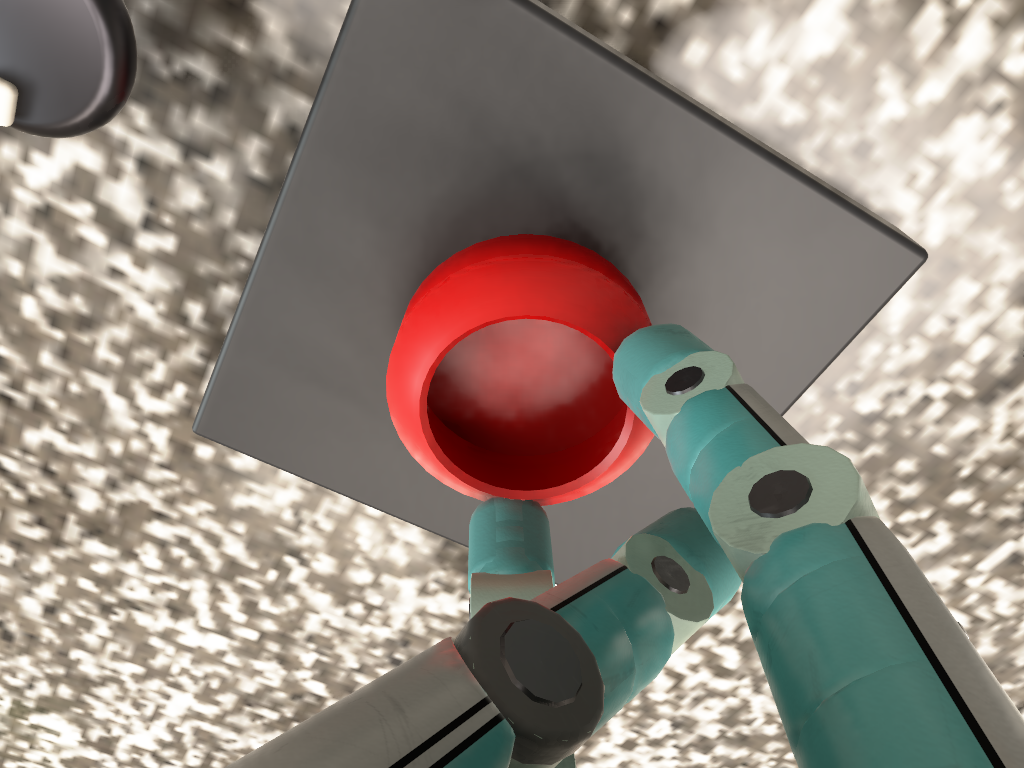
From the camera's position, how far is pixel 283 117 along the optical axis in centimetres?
15.9

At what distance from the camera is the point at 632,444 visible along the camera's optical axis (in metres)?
0.15

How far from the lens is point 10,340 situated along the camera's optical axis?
0.19 metres

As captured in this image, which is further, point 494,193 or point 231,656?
point 231,656

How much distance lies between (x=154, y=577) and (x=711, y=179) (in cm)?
21.7

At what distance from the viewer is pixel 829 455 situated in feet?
0.27

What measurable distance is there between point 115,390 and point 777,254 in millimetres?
179

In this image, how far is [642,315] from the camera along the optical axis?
14.2cm

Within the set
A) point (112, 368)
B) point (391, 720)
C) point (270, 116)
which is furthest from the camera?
point (112, 368)

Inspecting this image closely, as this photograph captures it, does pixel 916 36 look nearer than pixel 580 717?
No

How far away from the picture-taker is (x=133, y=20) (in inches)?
5.89

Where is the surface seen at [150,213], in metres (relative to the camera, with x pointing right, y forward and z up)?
(-0.088, 0.172, 0.042)

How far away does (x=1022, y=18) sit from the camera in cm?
14.4

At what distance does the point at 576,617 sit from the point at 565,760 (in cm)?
3.6

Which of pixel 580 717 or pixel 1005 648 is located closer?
pixel 580 717

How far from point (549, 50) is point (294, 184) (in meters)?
0.06

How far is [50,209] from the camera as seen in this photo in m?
0.17

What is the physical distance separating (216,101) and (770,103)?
123 mm

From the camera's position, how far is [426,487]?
191 millimetres

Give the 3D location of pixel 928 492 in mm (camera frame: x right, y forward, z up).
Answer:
(123, 209, -32)

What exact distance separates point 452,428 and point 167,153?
0.09 metres

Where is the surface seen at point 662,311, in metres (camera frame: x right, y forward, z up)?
(0.034, 0.161, 0.017)

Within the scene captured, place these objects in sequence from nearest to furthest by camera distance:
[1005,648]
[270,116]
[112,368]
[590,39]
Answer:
[590,39], [270,116], [112,368], [1005,648]
